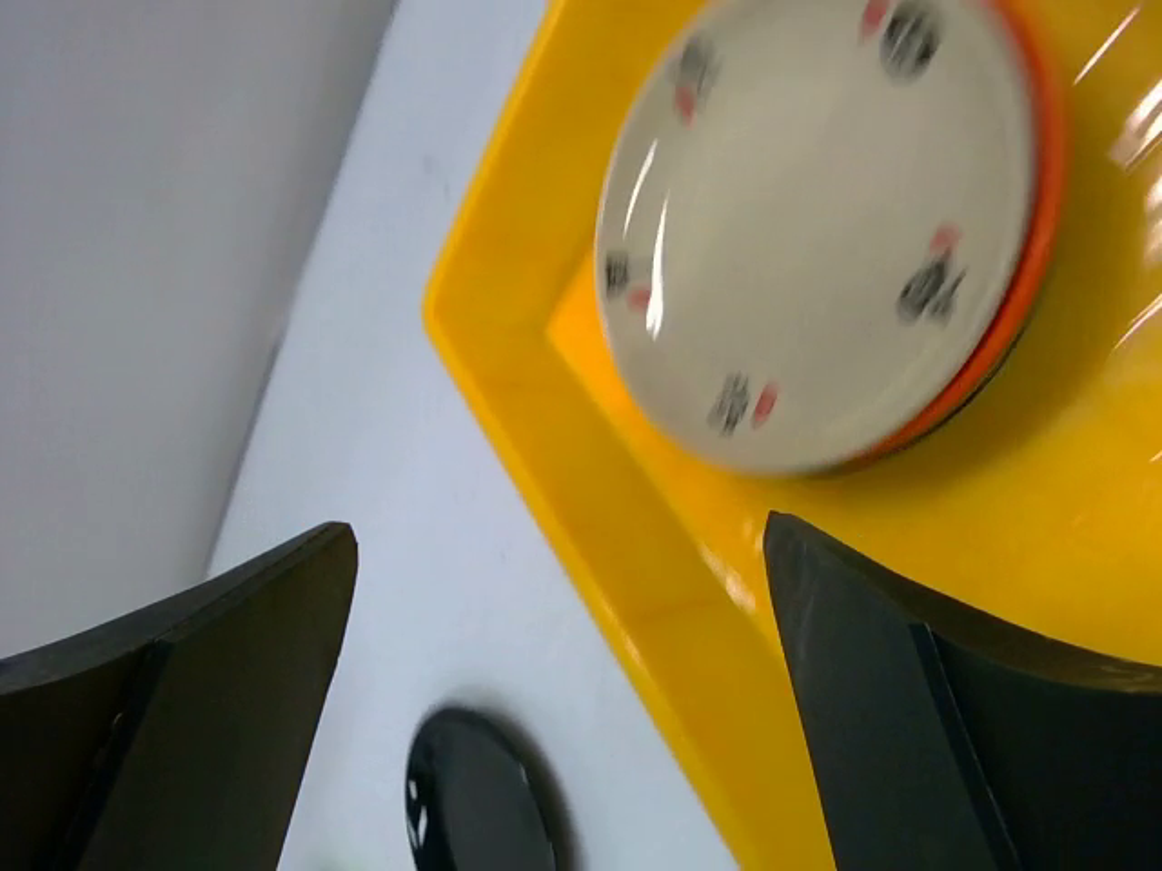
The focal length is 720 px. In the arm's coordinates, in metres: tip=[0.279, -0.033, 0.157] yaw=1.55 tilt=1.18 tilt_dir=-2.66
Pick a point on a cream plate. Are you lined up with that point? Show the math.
Cream plate: at (817, 238)
Going straight down, the gripper lands at: (879, 514)
Error right in the image ≈ 0.002 m
Error up in the image ≈ 0.084 m
Image right, in the arm's axes = (cos(yaw), sin(yaw)) = (cos(1.55), sin(1.55)) = (0.021, 1.000)
Image up, in the arm's axes = (-sin(yaw), cos(yaw)) = (-1.000, 0.021)
Move = error right · image right + error up · image up = 0.002 · (0.021, 1.000) + 0.084 · (-1.000, 0.021) = (-0.084, 0.004) m
Goal = tip + move = (0.279, -0.033) + (-0.084, 0.004) = (0.195, -0.029) m
Length of the move = √((-0.084)² + 0.004²) = 0.084 m
Lined up (within 0.02 m)? 0.084 ≥ 0.02, so no
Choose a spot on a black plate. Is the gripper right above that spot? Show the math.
Black plate: at (476, 799)
Going straight down, the gripper lands at: (879, 514)
Error right in the image ≈ -0.244 m
Error up in the image ≈ -0.164 m
Image right, in the arm's axes = (cos(yaw), sin(yaw)) = (cos(1.55), sin(1.55)) = (0.021, 1.000)
Image up, in the arm's axes = (-sin(yaw), cos(yaw)) = (-1.000, 0.021)
Move = error right · image right + error up · image up = -0.244 · (0.021, 1.000) + (-0.164) · (-1.000, 0.021) = (0.159, -0.247) m
Goal = tip + move = (0.279, -0.033) + (0.159, -0.247) = (0.438, -0.280) m
Length of the move = √(0.159² + (-0.247)²) = 0.294 m
Lined up (within 0.02 m)? 0.294 ≥ 0.02, so no
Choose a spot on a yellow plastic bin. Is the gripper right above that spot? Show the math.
Yellow plastic bin: at (618, 527)
Going straight down, the gripper lands at: (879, 514)
Error right in the image ≈ -0.088 m
Error up in the image ≈ -0.005 m
Image right, in the arm's axes = (cos(yaw), sin(yaw)) = (cos(1.55), sin(1.55)) = (0.021, 1.000)
Image up, in the arm's axes = (-sin(yaw), cos(yaw)) = (-1.000, 0.021)
Move = error right · image right + error up · image up = -0.088 · (0.021, 1.000) + (-0.005) · (-1.000, 0.021) = (0.003, -0.088) m
Goal = tip + move = (0.279, -0.033) + (0.003, -0.088) = (0.282, -0.121) m
Length of the move = √(0.003² + (-0.088)²) = 0.088 m
Lined up (within 0.02 m)? 0.088 ≥ 0.02, so no
